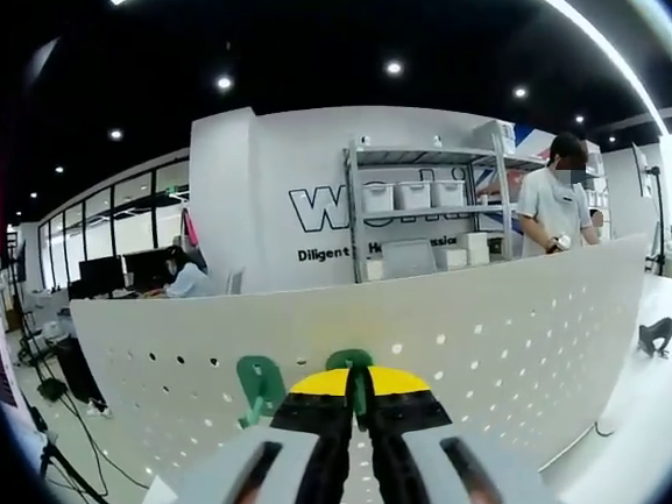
Give me the range from the camera to point (x=217, y=185).
Answer:
Relative to the camera, point (x=217, y=185) sits at a depth of 2.213 metres.
I want to know how far point (x=333, y=201) is from the camera.
Answer:
The depth of point (x=333, y=201) is 2.531 metres.
Estimate the real-world distance between point (x=457, y=338) and point (x=217, y=185).
Answer:
Taking depth into account, point (x=457, y=338) and point (x=217, y=185) are 2.547 metres apart.
